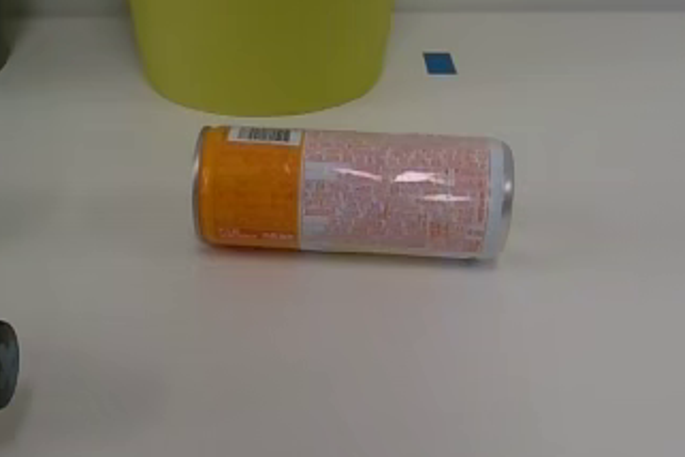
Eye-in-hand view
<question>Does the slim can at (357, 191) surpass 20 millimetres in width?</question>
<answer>Yes</answer>
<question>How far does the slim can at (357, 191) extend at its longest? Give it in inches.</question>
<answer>I make the slim can at (357, 191) about 5.1 inches.</answer>
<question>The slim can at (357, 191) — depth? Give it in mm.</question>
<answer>346 millimetres, roughly.</answer>
